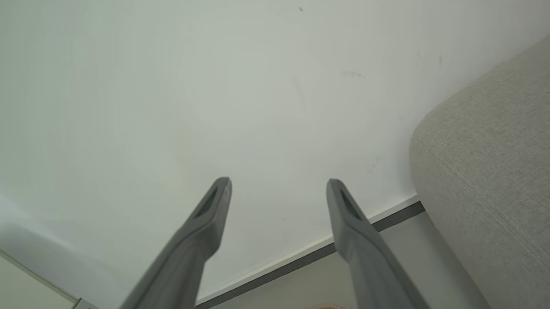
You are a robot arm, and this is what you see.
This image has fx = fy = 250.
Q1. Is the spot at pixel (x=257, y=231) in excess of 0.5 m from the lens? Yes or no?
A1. yes

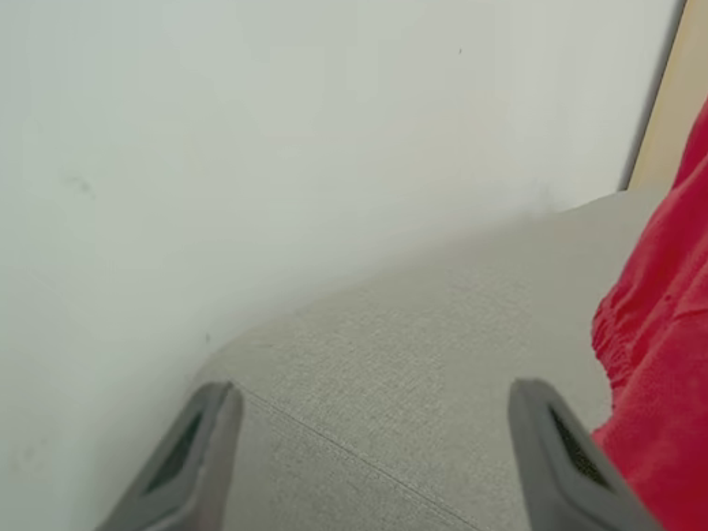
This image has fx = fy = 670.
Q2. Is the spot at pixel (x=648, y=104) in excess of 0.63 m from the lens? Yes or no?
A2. yes

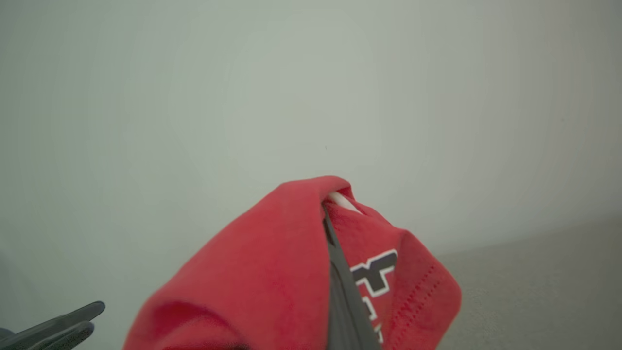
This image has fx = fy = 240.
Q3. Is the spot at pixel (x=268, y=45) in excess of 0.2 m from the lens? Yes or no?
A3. yes

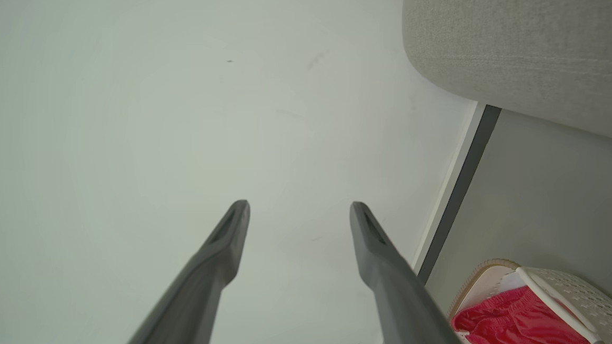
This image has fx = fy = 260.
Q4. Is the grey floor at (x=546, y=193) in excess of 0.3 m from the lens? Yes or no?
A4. yes

